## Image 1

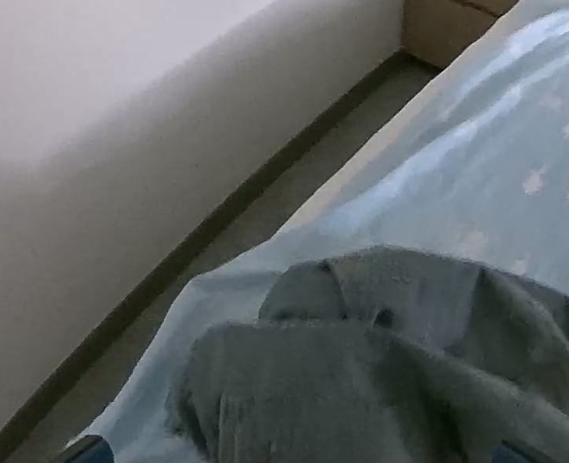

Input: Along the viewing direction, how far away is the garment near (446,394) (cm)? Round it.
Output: 33
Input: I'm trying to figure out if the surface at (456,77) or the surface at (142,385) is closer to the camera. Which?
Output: surface at (142,385)
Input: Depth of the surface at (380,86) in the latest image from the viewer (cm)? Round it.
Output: 158
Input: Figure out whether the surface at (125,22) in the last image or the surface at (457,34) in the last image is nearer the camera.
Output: surface at (125,22) in the last image
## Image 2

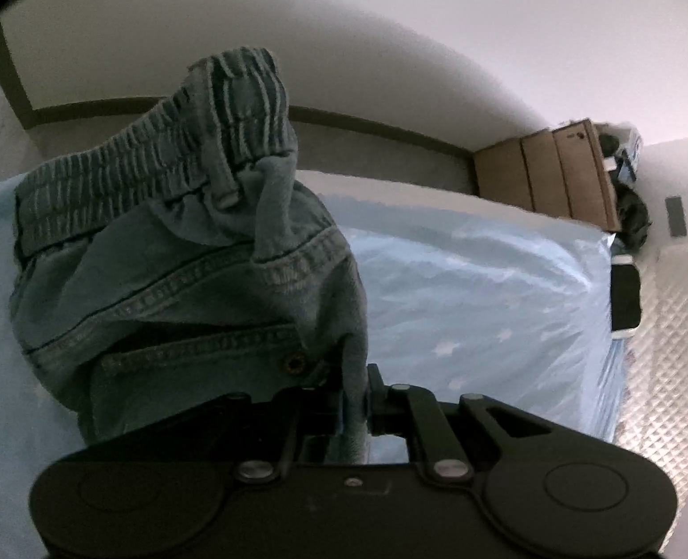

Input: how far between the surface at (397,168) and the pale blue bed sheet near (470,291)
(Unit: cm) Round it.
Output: 77
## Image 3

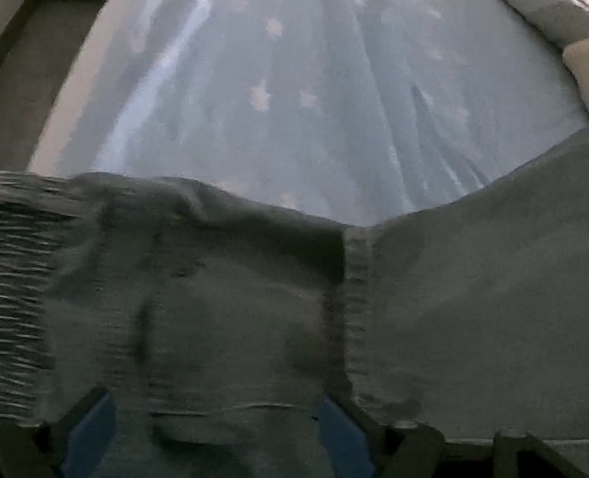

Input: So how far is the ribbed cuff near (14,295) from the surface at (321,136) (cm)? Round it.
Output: 34
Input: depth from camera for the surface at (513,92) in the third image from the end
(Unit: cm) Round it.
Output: 72
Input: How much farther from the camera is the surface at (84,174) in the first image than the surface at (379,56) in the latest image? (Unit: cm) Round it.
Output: 30
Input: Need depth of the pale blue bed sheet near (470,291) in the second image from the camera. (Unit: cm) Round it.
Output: 40
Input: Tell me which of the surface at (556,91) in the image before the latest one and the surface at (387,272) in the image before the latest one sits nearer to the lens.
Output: surface at (387,272) in the image before the latest one
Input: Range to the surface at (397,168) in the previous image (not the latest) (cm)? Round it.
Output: 106
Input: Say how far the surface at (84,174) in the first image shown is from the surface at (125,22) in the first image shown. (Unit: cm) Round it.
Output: 25
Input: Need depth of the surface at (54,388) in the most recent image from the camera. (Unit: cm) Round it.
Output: 22
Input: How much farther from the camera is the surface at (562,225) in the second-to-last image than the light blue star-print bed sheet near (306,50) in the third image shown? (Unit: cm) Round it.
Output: 8
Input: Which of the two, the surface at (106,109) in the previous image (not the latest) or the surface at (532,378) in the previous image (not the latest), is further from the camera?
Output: surface at (106,109) in the previous image (not the latest)
